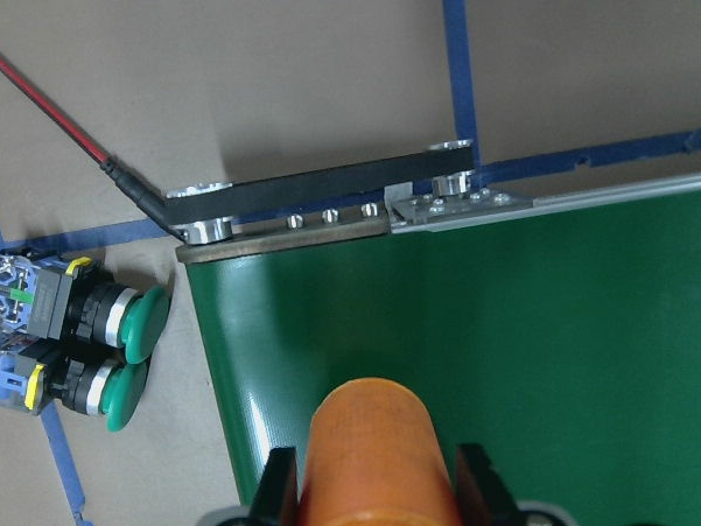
How far is the fingertip position from the toppled orange cylinder at (378, 500)?
[A] 39 mm
[B] 14 mm
[C] 67 mm
[D] 23 mm
A
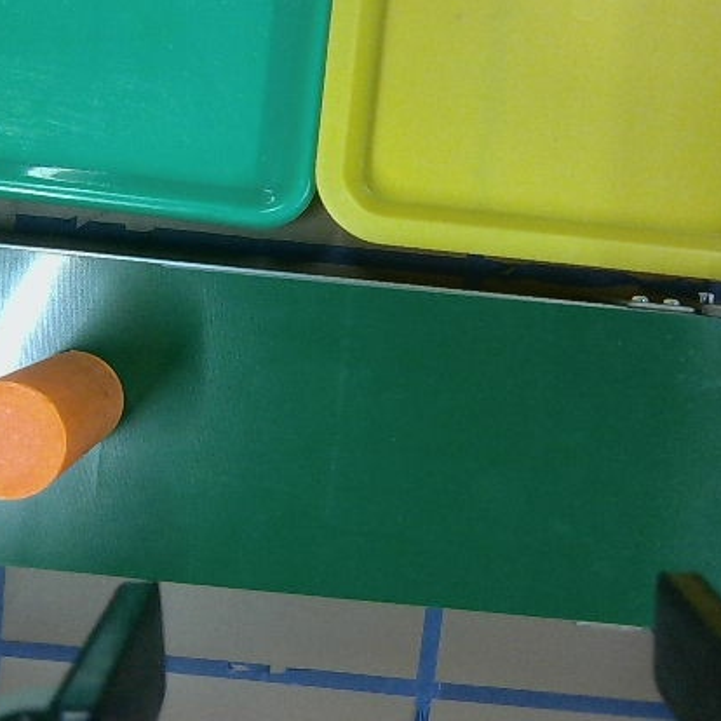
How far is the fingertip position from the toppled orange cylinder at (28, 424)?
[A] 102 mm
[B] 184 mm
B
